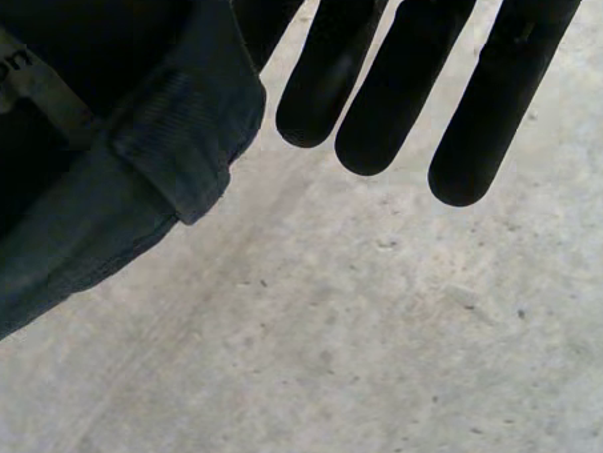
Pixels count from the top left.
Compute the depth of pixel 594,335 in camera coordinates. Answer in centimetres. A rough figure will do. The camera is 65 cm from pixel 594,335.
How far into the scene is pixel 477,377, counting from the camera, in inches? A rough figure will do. 26 in.
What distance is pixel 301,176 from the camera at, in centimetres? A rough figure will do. Pixel 301,176 sits about 76 cm away.
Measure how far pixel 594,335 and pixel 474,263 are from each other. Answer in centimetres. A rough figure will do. approx 16 cm
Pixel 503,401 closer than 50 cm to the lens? no
